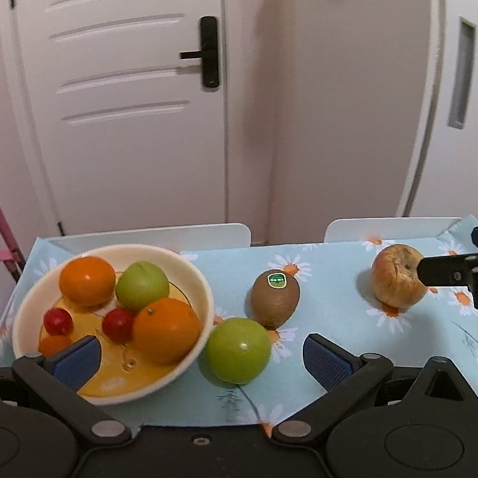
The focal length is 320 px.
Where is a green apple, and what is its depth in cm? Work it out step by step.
Location: (239, 350)
Opposite edges: (219, 379), (257, 322)
Size in pixels = sqrt((257 - 219)**2 + (379 - 322)**2) = 69 px
True size ~ 5.6 cm
Distance = focal length * true size / size in pixels = 320 * 5.6 / 69 = 26.0 cm
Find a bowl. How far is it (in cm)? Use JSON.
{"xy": [206, 288], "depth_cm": 30.3}
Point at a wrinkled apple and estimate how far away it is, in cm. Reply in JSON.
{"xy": [398, 276], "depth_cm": 28.1}
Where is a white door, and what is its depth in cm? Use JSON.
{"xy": [129, 100], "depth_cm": 102.3}
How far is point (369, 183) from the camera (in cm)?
55.0
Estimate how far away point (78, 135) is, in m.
1.09
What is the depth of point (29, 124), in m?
1.02
